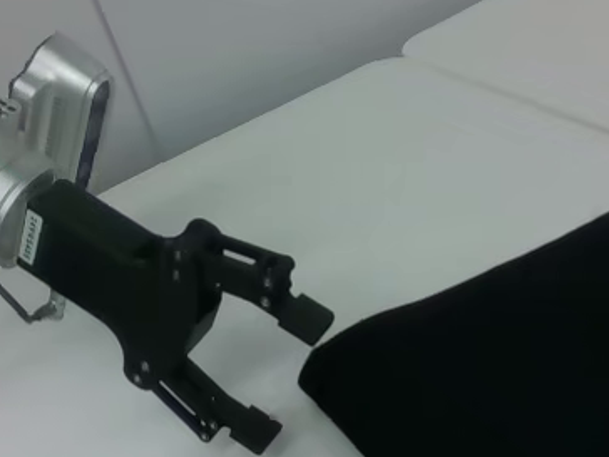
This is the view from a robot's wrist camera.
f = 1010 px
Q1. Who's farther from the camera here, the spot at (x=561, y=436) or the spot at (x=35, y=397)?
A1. the spot at (x=35, y=397)

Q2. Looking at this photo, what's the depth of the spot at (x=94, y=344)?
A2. around 62.8 cm

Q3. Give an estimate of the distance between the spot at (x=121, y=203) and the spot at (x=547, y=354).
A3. around 40.6 cm

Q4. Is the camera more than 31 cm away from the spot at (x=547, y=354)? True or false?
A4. true

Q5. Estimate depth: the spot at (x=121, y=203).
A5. around 79.4 cm

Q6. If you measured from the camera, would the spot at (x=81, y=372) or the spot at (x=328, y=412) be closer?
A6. the spot at (x=328, y=412)

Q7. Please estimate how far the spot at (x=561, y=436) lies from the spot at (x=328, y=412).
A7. around 11.2 cm

